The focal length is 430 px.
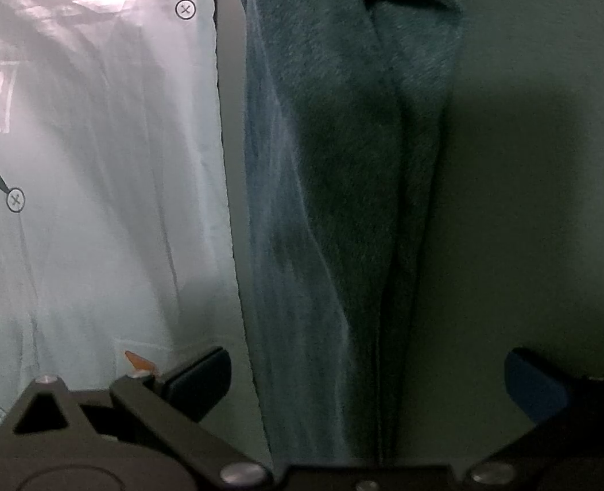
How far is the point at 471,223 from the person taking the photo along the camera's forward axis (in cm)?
14.6

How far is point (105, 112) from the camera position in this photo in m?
0.424

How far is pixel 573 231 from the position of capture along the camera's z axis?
105 mm

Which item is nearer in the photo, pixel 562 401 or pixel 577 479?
pixel 577 479

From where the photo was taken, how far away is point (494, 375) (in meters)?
0.145

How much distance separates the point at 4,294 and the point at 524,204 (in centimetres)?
51.4

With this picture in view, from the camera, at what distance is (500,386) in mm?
142

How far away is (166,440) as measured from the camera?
68mm

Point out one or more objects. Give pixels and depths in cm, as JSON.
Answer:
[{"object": "pale printed sheet", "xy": [47, 191], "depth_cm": 41.3}]

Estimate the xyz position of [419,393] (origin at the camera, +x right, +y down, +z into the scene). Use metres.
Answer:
(0.056, 0.073, 0.198)

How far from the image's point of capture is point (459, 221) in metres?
0.152

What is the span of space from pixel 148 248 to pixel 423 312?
14.20 inches

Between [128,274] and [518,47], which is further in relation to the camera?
[128,274]

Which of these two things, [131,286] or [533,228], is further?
[131,286]

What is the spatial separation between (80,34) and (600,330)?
1.706 ft

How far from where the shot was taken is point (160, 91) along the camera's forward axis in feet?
1.457

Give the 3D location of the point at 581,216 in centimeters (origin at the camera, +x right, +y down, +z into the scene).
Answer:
(7.7, -0.8, 10.1)

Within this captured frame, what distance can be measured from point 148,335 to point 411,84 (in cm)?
43.0
